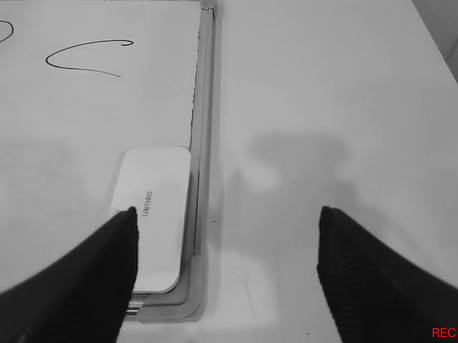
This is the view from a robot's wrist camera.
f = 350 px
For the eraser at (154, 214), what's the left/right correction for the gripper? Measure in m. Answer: Measured left/right from the fingertips, the eraser at (154, 214) sits 0.056 m left.
